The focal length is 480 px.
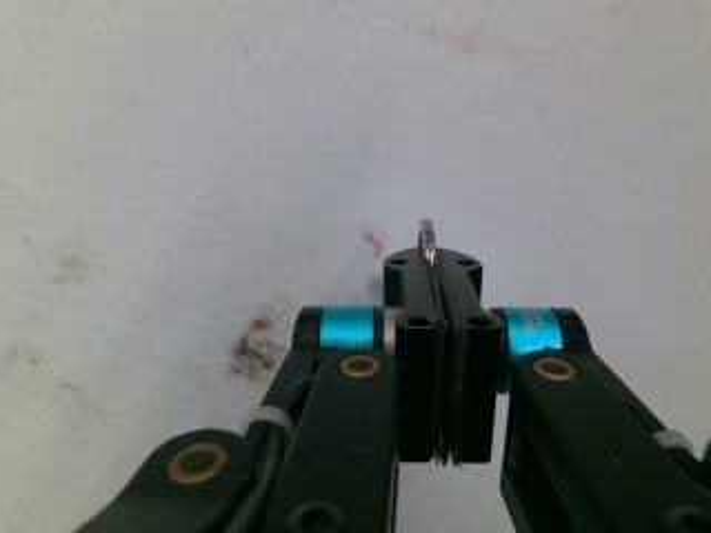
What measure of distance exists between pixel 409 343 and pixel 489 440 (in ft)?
0.075

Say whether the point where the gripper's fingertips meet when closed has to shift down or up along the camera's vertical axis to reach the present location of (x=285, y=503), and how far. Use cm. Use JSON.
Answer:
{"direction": "down", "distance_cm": 1.7}

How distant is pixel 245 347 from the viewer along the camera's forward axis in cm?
16.7

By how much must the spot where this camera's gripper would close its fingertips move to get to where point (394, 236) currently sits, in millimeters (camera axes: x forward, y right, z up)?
(64, -2, 18)

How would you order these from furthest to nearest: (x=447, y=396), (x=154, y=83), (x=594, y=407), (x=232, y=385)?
(x=154, y=83) → (x=232, y=385) → (x=447, y=396) → (x=594, y=407)

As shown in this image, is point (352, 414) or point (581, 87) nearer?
point (352, 414)

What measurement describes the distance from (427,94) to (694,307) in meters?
0.130

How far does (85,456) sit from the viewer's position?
0.158m

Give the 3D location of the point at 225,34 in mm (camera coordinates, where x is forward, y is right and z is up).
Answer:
(195, -52, 93)

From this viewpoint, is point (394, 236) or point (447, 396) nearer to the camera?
point (447, 396)

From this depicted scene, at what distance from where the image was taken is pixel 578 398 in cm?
6.4

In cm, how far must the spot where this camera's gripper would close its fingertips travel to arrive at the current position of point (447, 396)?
3.1

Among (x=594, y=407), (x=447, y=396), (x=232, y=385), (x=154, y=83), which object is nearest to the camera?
(x=594, y=407)

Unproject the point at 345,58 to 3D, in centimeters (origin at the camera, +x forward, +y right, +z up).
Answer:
(19.3, -0.4, 8.3)

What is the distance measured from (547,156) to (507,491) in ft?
0.472

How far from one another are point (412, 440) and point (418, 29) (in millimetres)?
170

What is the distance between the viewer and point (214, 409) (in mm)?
162

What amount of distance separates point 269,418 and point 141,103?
0.527ft

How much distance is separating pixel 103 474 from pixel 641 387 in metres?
0.184

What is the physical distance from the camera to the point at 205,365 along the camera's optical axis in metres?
0.166

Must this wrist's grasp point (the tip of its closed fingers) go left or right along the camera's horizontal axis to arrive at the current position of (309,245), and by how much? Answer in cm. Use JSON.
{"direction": "left", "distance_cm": 3.2}

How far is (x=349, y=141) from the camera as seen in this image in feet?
0.607

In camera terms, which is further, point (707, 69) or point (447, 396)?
point (707, 69)

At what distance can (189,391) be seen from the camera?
0.163 metres

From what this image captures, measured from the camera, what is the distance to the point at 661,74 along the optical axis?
0.635 ft

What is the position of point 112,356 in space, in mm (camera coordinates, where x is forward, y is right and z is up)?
(166, -81, -30)

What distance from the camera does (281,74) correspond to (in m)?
0.191
